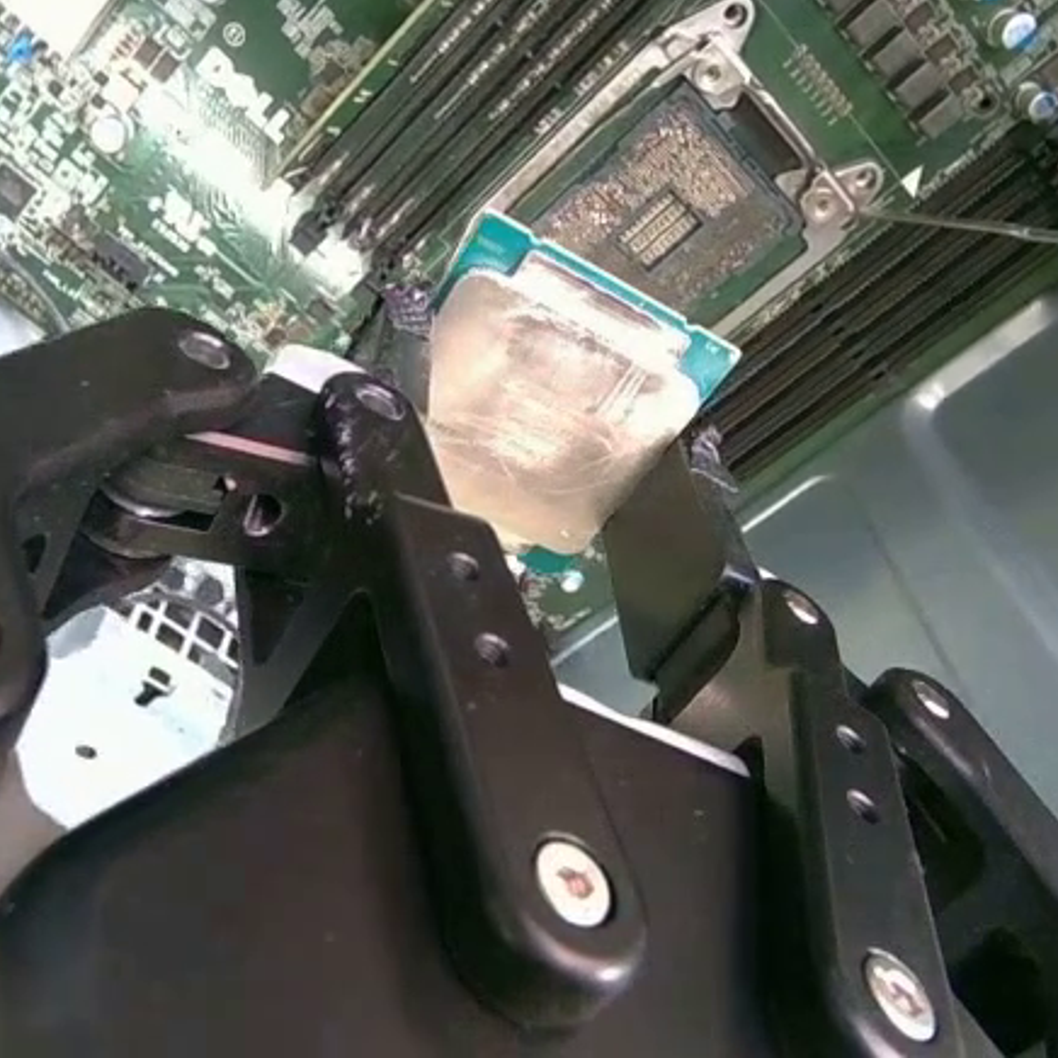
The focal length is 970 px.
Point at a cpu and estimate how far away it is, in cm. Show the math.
Location: (559, 391)
Opposite edges: (429, 328), (648, 459)
Size in the image = √((648 − 429)² + (459 − 328)²) = 255 px
Actual size ≈ 4.0 cm
Distance = focal length × actual size ÷ size in the image = 970 × 4.0 ÷ 255 = 15.2 cm
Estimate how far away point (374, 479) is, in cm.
10.0
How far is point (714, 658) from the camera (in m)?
0.12
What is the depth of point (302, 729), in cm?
7.2
